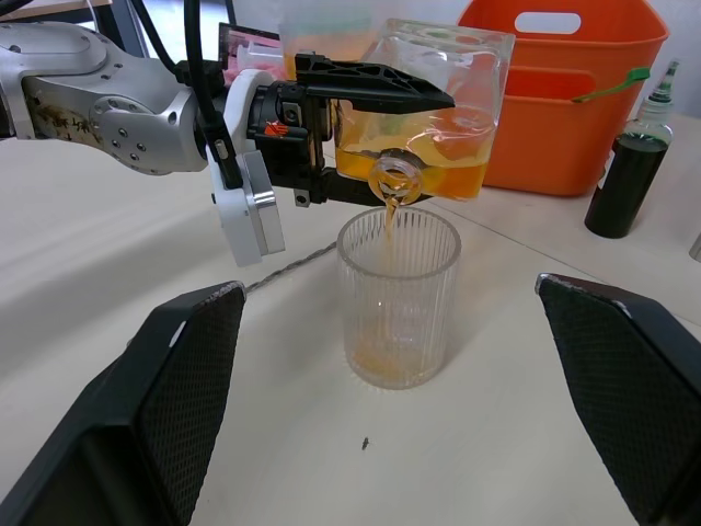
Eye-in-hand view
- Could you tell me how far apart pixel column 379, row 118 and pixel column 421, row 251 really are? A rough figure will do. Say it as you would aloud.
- three inches
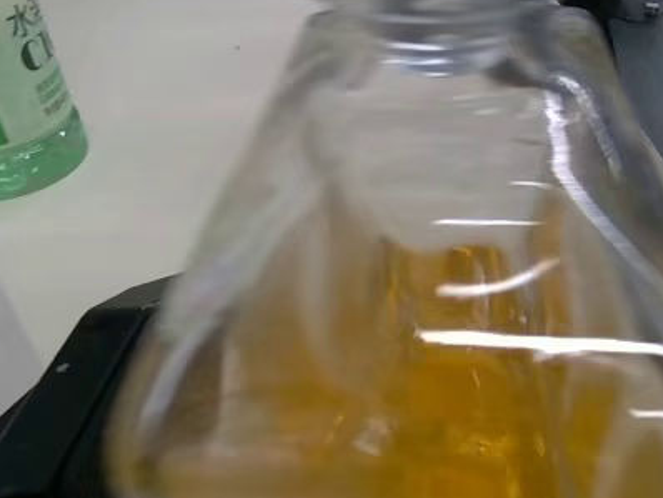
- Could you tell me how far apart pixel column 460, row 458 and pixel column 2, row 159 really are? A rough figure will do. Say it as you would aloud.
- ten inches
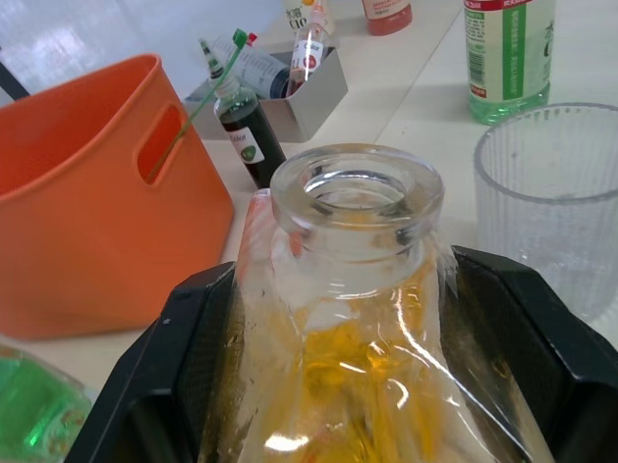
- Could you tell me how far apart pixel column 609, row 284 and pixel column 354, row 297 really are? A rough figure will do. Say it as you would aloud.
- seven inches
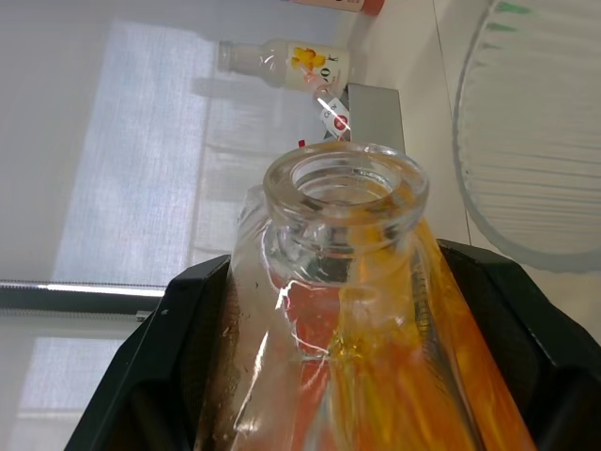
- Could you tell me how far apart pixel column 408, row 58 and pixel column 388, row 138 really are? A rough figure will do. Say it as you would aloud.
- three inches
